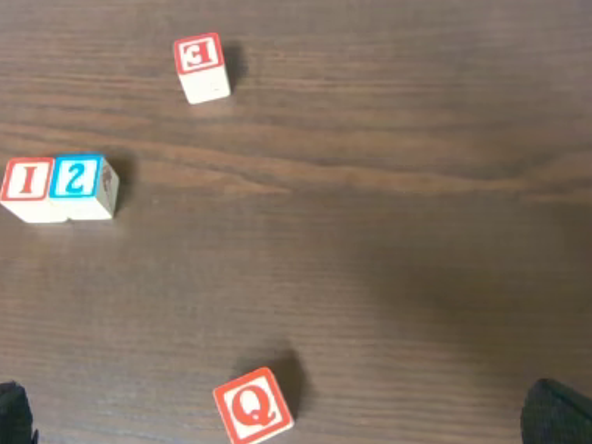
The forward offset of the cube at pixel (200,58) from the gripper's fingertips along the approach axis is 0.271 m.
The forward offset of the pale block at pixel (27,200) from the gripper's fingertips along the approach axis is 0.206 m.
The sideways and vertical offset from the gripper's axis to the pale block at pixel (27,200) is 0.144 m to the left and 0.033 m down.
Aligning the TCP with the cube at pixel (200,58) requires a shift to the left.
